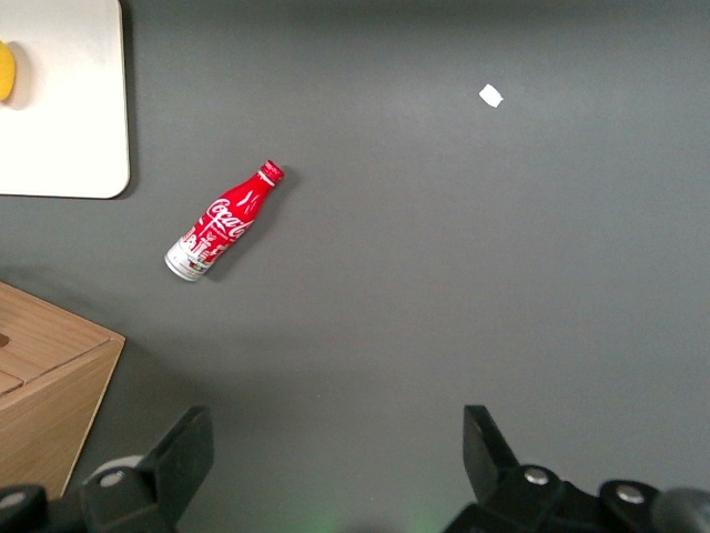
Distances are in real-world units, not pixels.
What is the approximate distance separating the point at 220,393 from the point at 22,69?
50.4 cm

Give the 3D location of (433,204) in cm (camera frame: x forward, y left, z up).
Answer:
(57.7, -9.8, 8.4)

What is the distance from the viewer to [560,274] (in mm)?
592

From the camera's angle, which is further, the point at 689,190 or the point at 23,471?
the point at 689,190

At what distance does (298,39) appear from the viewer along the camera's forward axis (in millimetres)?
545

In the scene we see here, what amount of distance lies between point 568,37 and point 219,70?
0.452m

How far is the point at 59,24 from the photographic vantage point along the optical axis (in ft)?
1.775

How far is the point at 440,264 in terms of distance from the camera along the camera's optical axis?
59.0 centimetres

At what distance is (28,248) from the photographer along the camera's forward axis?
589 millimetres

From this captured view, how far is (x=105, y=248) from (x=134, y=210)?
69mm

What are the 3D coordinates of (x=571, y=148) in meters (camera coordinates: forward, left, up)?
(0.565, -0.282, 0.158)

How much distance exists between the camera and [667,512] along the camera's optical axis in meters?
0.087

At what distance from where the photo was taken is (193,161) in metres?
0.570

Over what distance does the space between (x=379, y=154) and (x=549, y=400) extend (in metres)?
0.429

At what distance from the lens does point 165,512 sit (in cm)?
10.7

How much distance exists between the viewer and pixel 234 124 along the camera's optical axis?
1.843 feet

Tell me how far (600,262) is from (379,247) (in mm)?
307

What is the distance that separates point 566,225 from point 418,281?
8.45 inches

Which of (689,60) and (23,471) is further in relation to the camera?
(689,60)

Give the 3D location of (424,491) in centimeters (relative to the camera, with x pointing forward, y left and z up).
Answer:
(64.5, -9.7, -34.1)
